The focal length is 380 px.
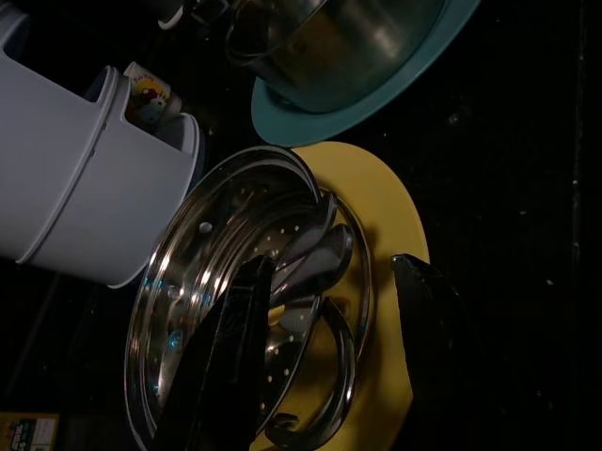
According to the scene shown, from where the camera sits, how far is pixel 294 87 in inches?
10.23

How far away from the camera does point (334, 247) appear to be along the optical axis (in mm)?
132

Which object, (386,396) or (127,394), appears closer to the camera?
(386,396)

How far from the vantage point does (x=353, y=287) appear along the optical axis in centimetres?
18.4

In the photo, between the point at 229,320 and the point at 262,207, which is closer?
the point at 229,320

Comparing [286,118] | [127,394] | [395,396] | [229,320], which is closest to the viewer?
[229,320]

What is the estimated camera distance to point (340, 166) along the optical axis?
0.231 metres

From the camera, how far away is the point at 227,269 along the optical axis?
271 millimetres

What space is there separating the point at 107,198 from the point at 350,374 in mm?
297

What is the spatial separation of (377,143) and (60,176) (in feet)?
0.901

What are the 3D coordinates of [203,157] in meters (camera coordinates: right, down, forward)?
(-0.109, -0.070, 0.423)

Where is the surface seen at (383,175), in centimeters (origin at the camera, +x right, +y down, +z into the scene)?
(4.3, -2.5, 20.5)

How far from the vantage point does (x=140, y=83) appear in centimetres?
50.1

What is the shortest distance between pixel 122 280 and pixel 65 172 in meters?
0.128

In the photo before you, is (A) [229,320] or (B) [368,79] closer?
(A) [229,320]

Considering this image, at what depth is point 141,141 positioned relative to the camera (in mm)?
382

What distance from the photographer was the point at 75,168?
0.338 meters

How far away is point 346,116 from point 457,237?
0.370ft

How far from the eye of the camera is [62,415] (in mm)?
445

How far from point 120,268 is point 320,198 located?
1.014ft

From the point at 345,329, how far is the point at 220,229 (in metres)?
0.143

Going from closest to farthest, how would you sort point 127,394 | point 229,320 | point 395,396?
point 229,320 → point 395,396 → point 127,394

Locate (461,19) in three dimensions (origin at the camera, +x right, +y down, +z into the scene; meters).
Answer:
(0.089, -0.113, 0.213)
